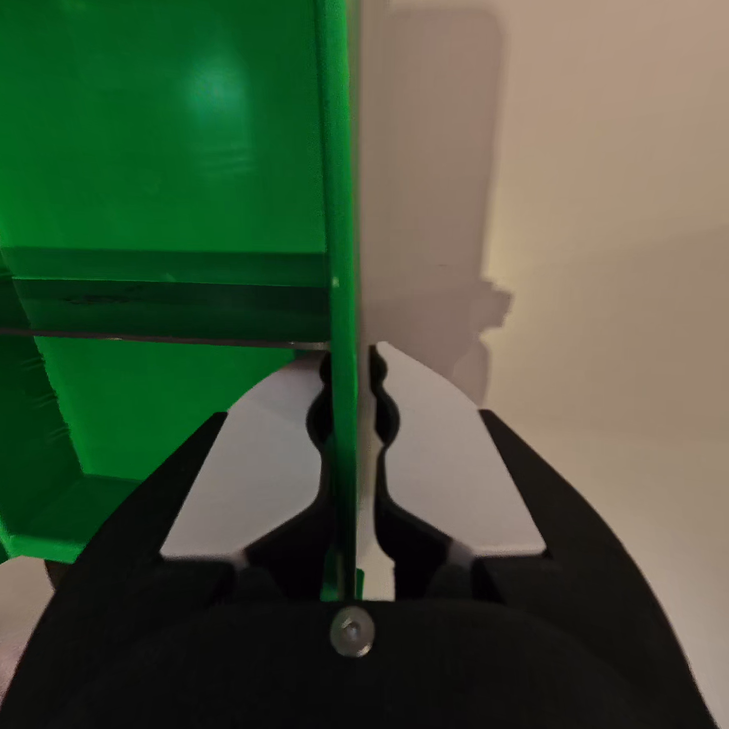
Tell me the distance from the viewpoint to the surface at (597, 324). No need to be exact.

16cm

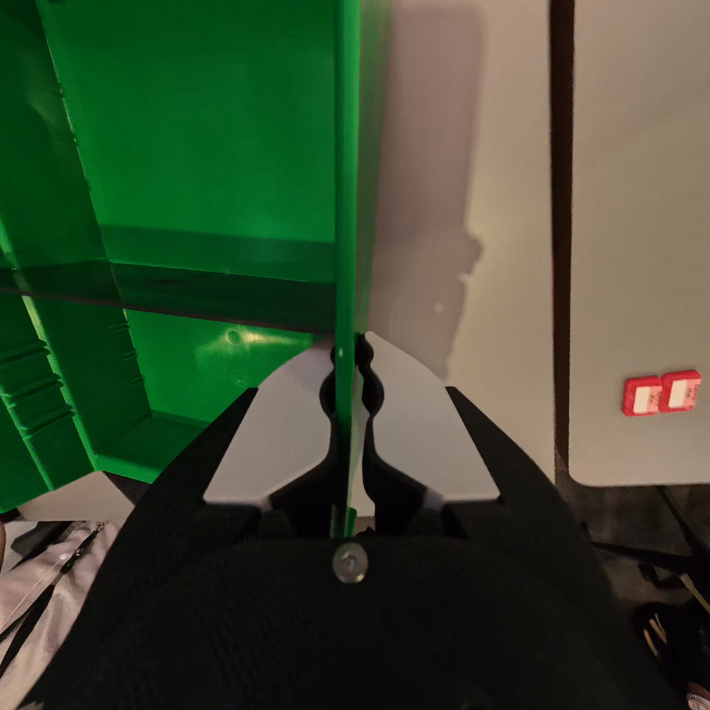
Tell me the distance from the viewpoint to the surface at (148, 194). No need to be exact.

17cm

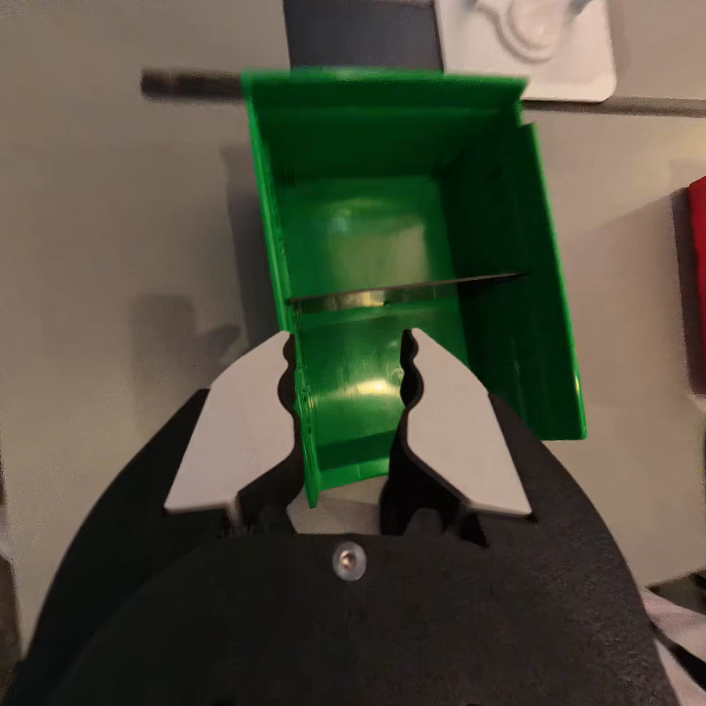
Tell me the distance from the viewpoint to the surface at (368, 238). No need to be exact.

30cm

